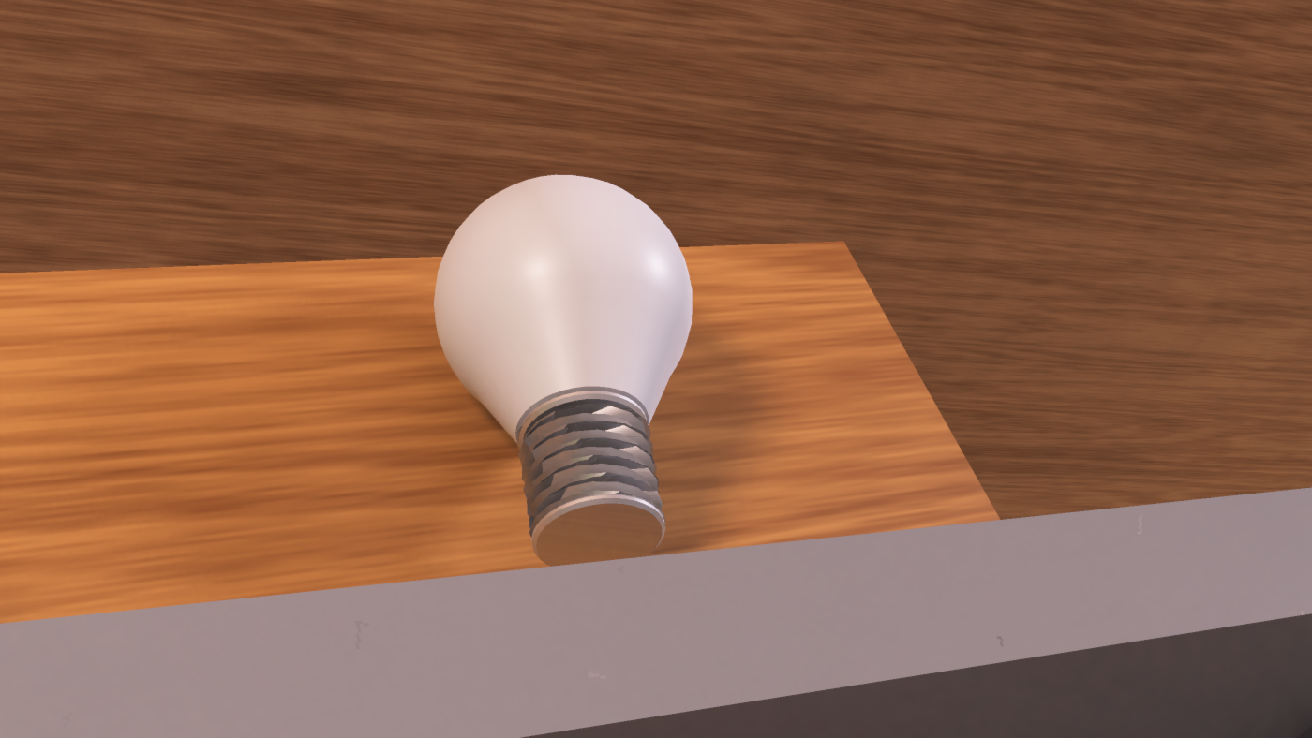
Quick one: depth of the bulb located at (x=571, y=352)?
A: 0.495 m
B: 0.236 m
C: 0.112 m
B
Tell me the distance from the viewpoint to point (x=946, y=399).
A: 0.868 m
B: 1.762 m
A
How far off is point (x=1020, y=681) from whoever took this picture?
A: 0.170 m
B: 0.060 m
C: 0.287 m
D: 0.101 m
A
Now find how far the bulb located at (x=571, y=352) is from point (x=1020, y=681).
A: 0.084 m
B: 0.124 m
A
